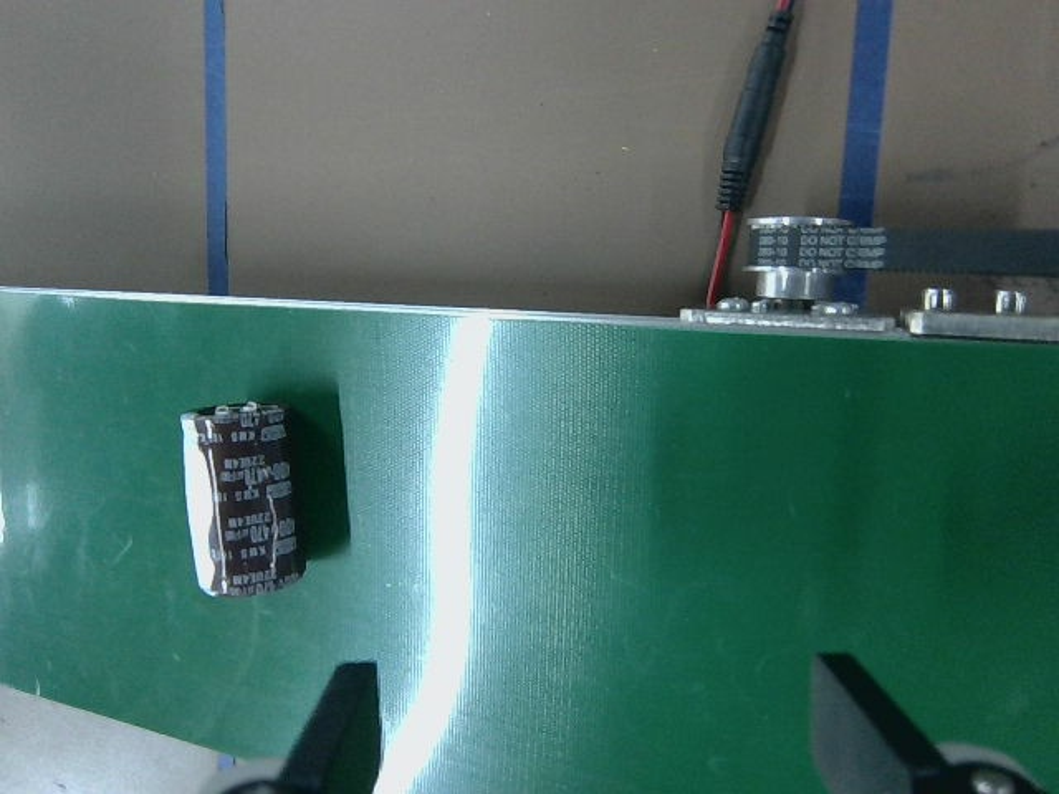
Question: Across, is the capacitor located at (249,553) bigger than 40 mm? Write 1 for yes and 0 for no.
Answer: 0

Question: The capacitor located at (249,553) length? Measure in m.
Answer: 0.055

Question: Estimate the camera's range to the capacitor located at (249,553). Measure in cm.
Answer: 21.9

